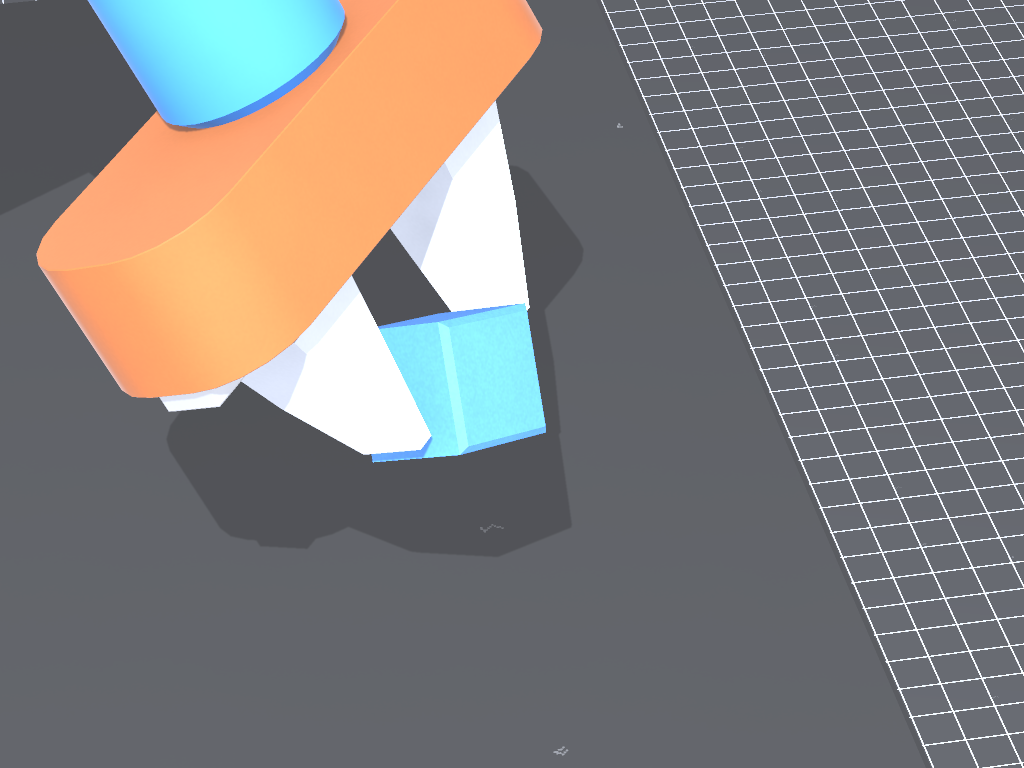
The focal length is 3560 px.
- For the log: distance between the cube at column 468, row 378 and the spot at column 835, row 93? In centimeters, please.
- 166 cm
- Where along the depth axis is the spot at column 502, row 106, counting from the camera? In centimeters, please.
- 105 cm
- Estimate depth: the cube at column 468, row 378. In centimeters, please.
- 73 cm
